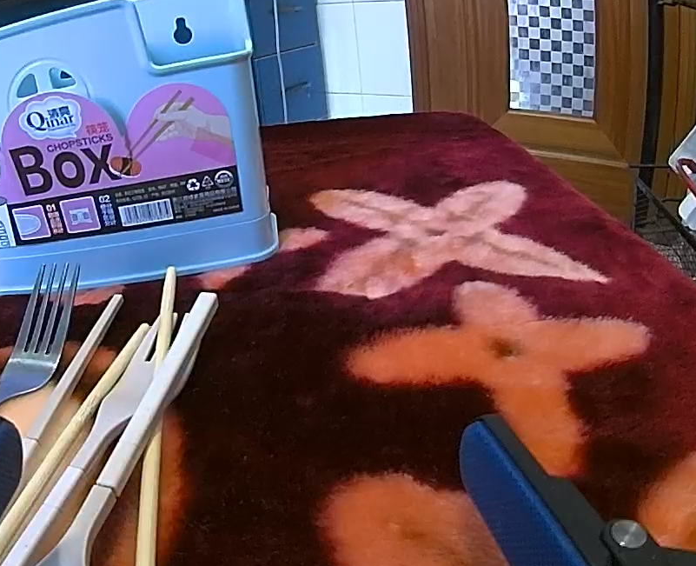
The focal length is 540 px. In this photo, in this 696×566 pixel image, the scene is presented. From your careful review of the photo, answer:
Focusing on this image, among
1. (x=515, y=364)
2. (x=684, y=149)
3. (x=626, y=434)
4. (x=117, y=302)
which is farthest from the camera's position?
(x=684, y=149)

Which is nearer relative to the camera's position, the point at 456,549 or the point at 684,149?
the point at 456,549

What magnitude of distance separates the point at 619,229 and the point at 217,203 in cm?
22.0

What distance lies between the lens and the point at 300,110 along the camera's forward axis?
152.6 cm

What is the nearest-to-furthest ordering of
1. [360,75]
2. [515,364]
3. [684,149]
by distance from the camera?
[515,364] → [684,149] → [360,75]

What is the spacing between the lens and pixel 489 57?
54.43 inches

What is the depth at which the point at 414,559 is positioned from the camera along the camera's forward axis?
0.115 m

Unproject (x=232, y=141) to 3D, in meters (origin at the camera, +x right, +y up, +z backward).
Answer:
(-0.053, 0.067, -0.241)

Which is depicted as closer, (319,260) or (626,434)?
(626,434)

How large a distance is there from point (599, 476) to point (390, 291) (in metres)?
0.128

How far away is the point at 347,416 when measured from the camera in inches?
6.28

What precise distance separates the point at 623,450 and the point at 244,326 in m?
0.146

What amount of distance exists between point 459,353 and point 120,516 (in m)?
0.120

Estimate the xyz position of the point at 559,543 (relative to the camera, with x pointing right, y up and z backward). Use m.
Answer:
(0.036, -0.042, -0.075)

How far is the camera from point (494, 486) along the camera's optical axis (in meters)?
0.100

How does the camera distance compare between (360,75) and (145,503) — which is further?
(360,75)

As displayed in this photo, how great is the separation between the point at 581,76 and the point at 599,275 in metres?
1.334

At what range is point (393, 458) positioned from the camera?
14.4 centimetres

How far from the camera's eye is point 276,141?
1.488ft

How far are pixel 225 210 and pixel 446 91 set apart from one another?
4.533 feet

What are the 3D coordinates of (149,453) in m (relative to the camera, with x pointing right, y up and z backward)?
(-0.056, -0.050, -0.141)

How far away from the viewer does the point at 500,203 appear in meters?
0.313

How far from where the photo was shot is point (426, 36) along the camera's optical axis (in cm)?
141.9
